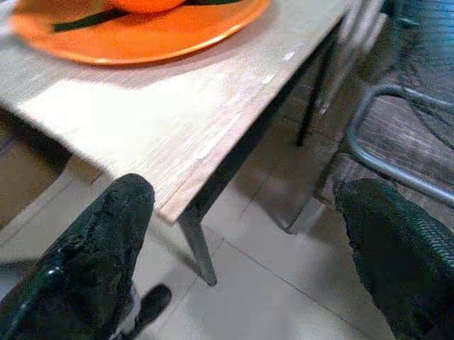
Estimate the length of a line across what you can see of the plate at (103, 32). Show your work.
Actual span: about 17.7 cm
Edges: (17, 32), (233, 32)
Span in the image = 233 - 17 = 216 px
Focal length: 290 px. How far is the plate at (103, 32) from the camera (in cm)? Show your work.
Distance from the camera = focal length * actual span / span in the image = 290 * 17.7 / 216 = 23.8 cm
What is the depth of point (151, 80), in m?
0.225
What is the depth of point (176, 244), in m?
0.823
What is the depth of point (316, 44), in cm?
24.4
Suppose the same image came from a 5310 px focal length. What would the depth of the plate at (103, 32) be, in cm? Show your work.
Distance from the camera = focal length * actual span / span in the image = 5310 * 17.7 / 216 = 435.1 cm
